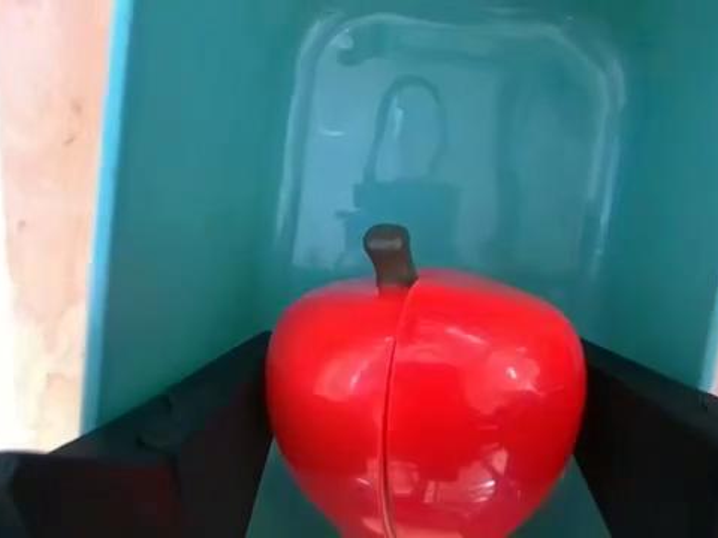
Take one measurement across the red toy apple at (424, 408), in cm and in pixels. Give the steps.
Actual size ≈ 5.1 cm
Edge pixels: (276, 330), (558, 478)
Apparent size = sqrt((558 - 276)^2 + (478 - 330)^2) = 318 px
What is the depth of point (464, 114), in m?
0.12
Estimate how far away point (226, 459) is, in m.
0.07
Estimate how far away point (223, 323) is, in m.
0.11
